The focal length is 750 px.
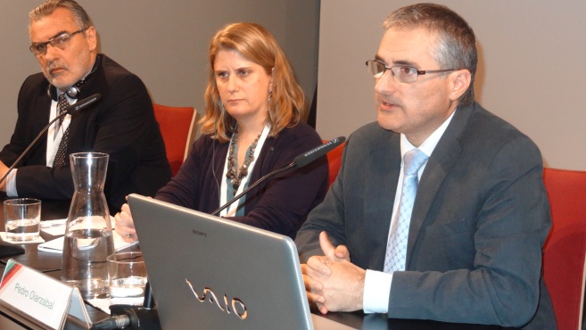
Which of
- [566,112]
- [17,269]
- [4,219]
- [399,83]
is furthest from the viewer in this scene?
[566,112]

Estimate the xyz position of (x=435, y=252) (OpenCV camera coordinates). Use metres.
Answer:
(0.32, 0.20, 1.68)

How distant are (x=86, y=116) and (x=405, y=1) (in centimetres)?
209

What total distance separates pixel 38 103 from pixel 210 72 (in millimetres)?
1004

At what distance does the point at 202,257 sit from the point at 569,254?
38.5 inches

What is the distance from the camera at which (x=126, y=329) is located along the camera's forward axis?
130 centimetres

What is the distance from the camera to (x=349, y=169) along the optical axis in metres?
1.94

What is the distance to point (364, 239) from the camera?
1856mm

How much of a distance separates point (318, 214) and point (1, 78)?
3.11 meters

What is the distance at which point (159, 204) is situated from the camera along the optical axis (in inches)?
46.0

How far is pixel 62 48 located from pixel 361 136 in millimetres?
1530

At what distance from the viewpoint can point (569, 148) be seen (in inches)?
139

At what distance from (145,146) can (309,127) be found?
0.83 metres

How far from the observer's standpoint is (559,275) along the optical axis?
1.73m

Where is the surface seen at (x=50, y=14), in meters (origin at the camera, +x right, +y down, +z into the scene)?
(-0.97, -0.60, 2.96)

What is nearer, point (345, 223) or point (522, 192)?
point (522, 192)

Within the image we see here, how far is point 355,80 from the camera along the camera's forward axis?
460cm

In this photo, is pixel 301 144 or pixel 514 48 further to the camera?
pixel 514 48

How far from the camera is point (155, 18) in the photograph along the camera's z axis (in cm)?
501

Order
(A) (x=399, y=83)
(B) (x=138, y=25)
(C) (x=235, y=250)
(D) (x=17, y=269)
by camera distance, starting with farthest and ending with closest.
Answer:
(B) (x=138, y=25), (A) (x=399, y=83), (D) (x=17, y=269), (C) (x=235, y=250)

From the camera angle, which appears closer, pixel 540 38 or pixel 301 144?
pixel 301 144

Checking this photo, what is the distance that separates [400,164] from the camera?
1845mm

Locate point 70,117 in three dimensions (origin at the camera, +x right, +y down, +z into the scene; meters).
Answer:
(-0.89, -0.19, 2.97)
